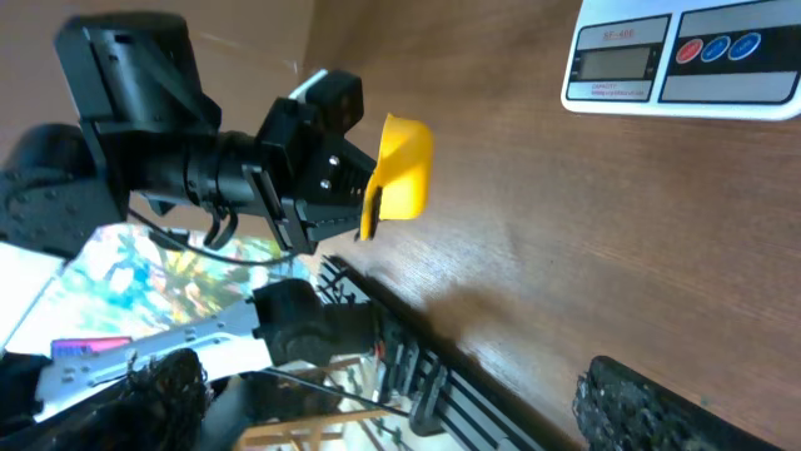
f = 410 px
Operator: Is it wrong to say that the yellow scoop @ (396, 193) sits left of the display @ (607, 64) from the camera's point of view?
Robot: No.
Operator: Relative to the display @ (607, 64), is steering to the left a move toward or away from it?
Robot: Away from.
